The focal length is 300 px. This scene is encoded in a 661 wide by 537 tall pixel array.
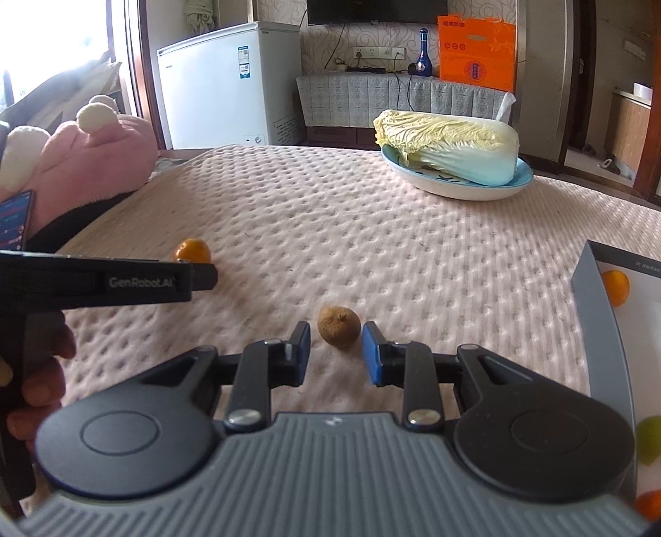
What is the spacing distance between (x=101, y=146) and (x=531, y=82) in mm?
2127

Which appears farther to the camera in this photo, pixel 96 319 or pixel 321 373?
pixel 96 319

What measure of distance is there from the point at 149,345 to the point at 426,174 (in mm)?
360

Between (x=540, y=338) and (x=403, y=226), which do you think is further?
(x=403, y=226)

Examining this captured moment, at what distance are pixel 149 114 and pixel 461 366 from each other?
2.432 m

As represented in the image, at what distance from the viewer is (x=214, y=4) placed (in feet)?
5.554

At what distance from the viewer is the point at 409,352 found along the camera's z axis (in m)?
0.088

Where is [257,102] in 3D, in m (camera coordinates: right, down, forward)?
(-0.441, -0.847, 1.540)

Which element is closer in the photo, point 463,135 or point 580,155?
point 463,135

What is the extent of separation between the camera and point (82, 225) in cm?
30.0

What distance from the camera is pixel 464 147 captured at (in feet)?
1.045

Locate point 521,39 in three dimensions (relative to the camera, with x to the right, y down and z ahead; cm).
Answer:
(115.4, -132.3, 127.5)

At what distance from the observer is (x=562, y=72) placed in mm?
1278

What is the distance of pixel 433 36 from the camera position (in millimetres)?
1471

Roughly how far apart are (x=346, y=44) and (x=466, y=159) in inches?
75.90

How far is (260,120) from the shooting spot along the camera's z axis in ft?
5.280

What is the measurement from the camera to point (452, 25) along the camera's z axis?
3.716 feet
